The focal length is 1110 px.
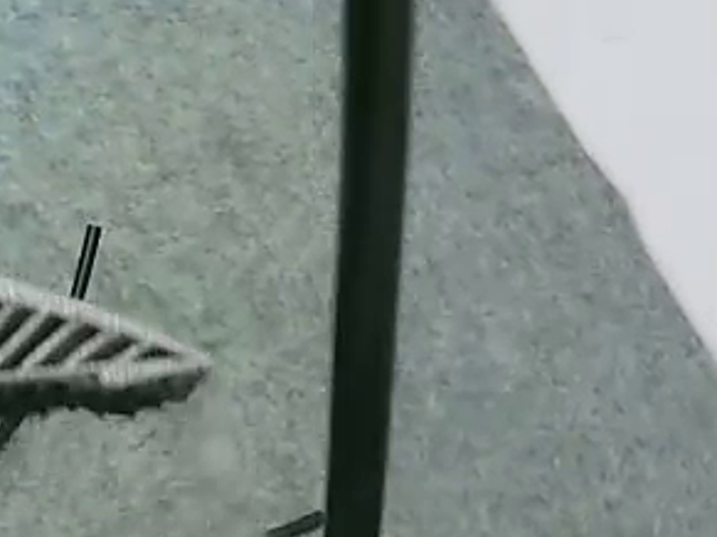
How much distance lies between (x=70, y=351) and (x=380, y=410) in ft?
0.176

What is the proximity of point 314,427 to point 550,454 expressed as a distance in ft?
0.356

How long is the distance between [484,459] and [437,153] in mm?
162

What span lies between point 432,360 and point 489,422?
1.43 inches

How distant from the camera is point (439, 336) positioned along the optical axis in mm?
487

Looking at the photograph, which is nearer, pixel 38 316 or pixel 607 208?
pixel 38 316

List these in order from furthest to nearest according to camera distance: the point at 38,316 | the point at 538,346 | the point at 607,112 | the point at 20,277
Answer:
the point at 607,112, the point at 538,346, the point at 20,277, the point at 38,316

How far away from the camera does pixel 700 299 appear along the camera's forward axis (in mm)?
549

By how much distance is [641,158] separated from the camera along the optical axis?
22.20 inches

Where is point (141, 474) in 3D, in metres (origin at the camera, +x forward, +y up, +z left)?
(0.403, -0.075, 0.079)

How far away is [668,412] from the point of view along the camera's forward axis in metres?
0.512

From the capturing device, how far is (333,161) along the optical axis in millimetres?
520

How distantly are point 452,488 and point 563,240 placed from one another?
0.158m

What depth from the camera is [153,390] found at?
0.152 meters

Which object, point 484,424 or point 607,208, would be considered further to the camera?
point 607,208

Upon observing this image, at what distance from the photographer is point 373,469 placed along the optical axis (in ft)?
0.370

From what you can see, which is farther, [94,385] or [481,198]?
[481,198]

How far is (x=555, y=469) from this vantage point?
0.470m

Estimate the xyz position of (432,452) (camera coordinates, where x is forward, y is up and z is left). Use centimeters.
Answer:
(45.3, -7.6, -3.0)

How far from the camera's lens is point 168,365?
0.497 ft

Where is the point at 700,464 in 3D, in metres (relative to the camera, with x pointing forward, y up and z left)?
(0.502, -0.090, -0.159)

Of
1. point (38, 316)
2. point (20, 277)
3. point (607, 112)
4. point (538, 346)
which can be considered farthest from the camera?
point (607, 112)

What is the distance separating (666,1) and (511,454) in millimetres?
230
